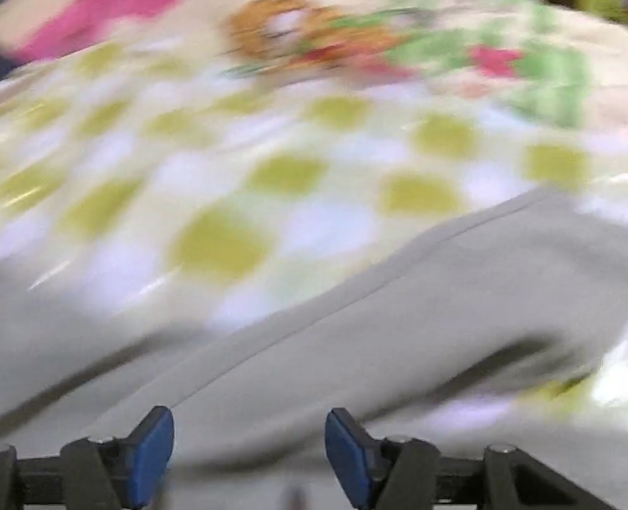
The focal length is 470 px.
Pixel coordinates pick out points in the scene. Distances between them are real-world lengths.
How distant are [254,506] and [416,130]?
0.35m

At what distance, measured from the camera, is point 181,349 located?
0.781ft

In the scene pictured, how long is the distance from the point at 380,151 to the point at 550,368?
0.776ft

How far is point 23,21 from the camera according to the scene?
0.69 metres

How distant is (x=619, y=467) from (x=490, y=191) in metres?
0.23

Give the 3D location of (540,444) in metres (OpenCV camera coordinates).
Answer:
(0.120, 0.093, 0.210)

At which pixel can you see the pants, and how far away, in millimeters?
(317, 323), 248 millimeters

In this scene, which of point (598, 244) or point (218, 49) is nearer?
point (598, 244)

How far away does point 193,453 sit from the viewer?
18.7 cm

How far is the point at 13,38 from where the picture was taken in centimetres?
67.9

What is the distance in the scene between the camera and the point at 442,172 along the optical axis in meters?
0.39

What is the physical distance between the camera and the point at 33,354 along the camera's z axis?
22.9cm

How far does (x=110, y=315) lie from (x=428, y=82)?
39.3 centimetres

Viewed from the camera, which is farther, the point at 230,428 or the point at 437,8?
the point at 437,8

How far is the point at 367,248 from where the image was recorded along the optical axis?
311mm

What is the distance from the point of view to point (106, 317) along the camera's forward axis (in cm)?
25.5

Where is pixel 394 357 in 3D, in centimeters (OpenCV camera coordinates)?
(4.2, 5.2, 23.7)

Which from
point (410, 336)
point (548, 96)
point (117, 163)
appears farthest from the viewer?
point (548, 96)
